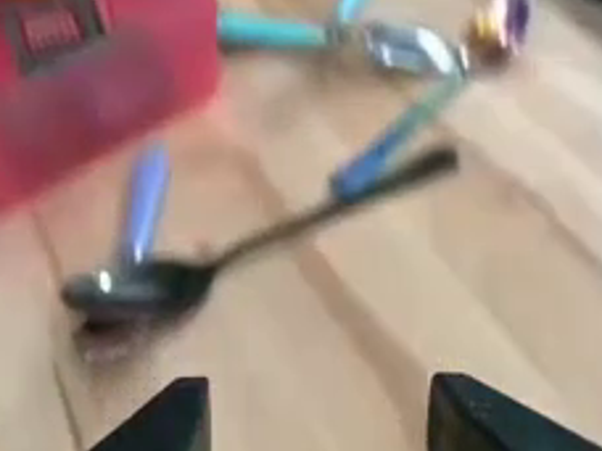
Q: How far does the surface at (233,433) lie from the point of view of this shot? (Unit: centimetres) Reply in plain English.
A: The depth is 32.8cm.
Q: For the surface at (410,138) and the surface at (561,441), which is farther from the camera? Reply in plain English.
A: The surface at (410,138).
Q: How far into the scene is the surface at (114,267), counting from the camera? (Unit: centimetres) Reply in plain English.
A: I'd estimate 38.7cm.
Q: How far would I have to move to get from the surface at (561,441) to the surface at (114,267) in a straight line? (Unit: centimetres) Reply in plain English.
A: It comes to 31.9cm.
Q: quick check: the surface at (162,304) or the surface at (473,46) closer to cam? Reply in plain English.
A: The surface at (162,304) is nearer the lens.
